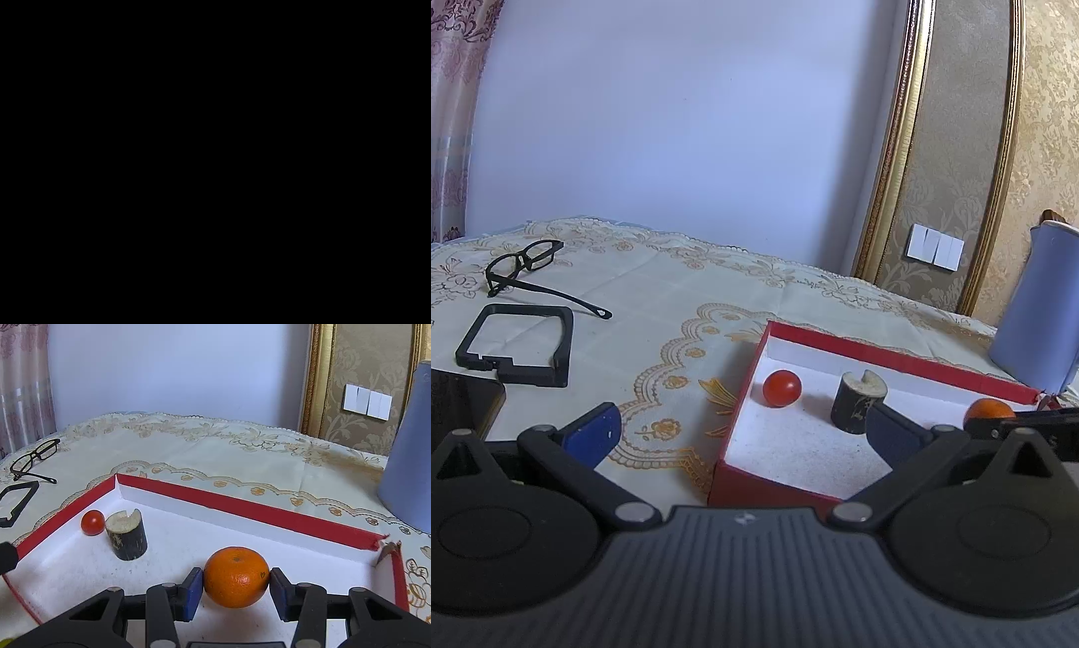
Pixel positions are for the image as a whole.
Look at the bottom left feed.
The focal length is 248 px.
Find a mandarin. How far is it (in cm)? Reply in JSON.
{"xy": [236, 577], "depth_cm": 12.9}
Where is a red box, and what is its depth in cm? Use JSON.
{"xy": [238, 505], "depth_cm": 24.3}
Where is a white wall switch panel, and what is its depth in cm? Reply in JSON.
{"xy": [366, 401], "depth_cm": 67.5}
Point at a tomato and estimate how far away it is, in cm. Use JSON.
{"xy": [92, 522], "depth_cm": 22.5}
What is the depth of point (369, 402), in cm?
67.3
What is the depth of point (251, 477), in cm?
35.8
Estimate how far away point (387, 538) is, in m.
0.202
